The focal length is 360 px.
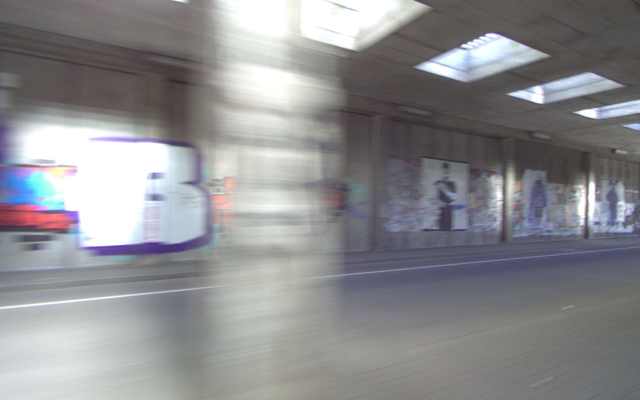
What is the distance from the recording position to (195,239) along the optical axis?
32.1 ft

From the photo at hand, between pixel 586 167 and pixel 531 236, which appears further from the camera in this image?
pixel 586 167

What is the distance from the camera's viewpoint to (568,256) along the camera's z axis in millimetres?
11638

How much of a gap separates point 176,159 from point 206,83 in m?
8.10

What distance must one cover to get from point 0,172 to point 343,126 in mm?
8731

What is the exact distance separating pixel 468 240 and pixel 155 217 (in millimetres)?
11873

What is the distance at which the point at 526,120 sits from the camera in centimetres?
1498

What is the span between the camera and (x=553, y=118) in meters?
14.4

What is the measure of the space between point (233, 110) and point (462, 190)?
14.5 m

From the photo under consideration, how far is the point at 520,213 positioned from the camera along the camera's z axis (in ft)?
54.6

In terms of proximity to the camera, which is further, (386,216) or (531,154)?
(531,154)

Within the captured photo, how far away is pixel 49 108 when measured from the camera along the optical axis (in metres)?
8.31

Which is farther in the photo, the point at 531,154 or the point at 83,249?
the point at 531,154

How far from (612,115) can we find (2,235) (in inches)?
753

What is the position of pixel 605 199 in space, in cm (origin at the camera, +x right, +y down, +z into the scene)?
(1669, -3, 2070)

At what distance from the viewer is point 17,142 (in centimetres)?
804

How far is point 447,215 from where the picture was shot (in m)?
14.4

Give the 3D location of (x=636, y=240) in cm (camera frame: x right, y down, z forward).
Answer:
(1598, 195, 1777)

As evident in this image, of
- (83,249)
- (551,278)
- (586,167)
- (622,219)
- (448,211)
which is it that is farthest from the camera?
(622,219)

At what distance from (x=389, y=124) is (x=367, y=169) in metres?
1.86

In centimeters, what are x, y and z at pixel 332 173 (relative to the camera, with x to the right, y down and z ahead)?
(42, -81, 1180)

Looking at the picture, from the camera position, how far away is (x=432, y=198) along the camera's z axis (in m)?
14.0

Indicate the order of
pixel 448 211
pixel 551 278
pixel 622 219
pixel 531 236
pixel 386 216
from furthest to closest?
pixel 622 219, pixel 531 236, pixel 448 211, pixel 386 216, pixel 551 278
